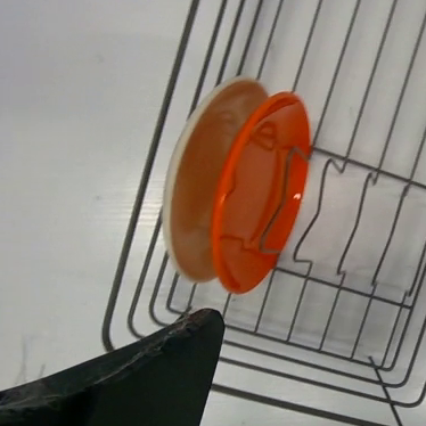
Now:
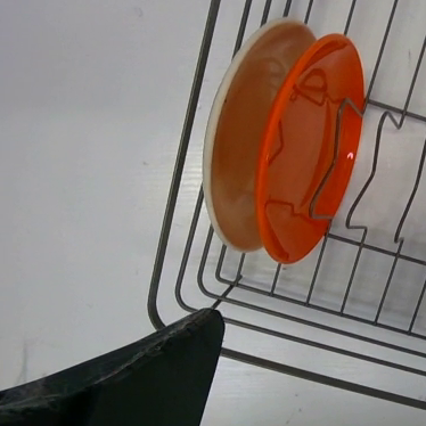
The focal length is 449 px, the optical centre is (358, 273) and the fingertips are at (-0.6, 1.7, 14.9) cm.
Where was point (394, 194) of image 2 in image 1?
[337, 231]
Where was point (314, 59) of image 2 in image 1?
[268, 113]
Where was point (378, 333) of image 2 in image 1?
[323, 359]
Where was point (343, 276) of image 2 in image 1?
[289, 306]
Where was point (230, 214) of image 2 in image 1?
[188, 247]
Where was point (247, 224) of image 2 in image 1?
[202, 257]
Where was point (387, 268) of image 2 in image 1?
[331, 299]
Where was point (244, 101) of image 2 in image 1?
[201, 147]
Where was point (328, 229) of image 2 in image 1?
[276, 263]
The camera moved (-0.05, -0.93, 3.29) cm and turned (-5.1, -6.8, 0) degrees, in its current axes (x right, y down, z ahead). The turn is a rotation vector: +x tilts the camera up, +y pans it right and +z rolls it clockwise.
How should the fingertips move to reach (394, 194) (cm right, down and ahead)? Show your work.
In image 1: (337, 231)
Lens distortion: small
With the camera's turn undone = (337, 231) rotated by (5.1, 6.8, 0) degrees = (390, 190)
Disparity in x = 390 - 394 = -4 px, too small to triangulate
Depth ≈ 37.7 cm
Right of the camera = (x - centre x) · depth / focal length = (394 - 358) · 37.7 / 449 = 3.0 cm
Down from the camera = (y - centre y) · depth / focal length = (194 - 273) · 37.7 / 449 = -6.6 cm
Offset = (right, down, depth) - fingertips = (3.0, -6.6, 37.7) - (-0.6, 1.7, 14.9) = (3.6, -8.3, 22.8) cm
Between the fingers? no
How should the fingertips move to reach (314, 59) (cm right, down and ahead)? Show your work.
In image 1: (268, 113)
Lens distortion: small
With the camera's turn undone = (268, 113) rotated by (5.1, 6.8, 0) degrees = (320, 69)
Disparity in y = 69 - 59 = 10 px
Pixels from centre = 69 - 273 = -204 px
Depth = (focal length · move down - pixels from centre · move ahead) / disparity = (449 · (-0.93) - (-204) · 3.29) / 10 = (-417.57 - (-671.16)) / 10 = 253.59 / 10 = 25.4 cm
Right of the camera = (x - centre x) · depth / focal length = (314 - 358) · 25.4 / 449 = -2.5 cm
Down from the camera = (y - centre y) · depth / focal length = (59 - 273) · 25.4 / 449 = -12.1 cm
Offset = (right, down, depth) - fingertips = (-2.5, -12.1, 25.4) - (-0.6, 1.7, 14.9) = (-1.9, -13.8, 10.5) cm
Between the fingers? no
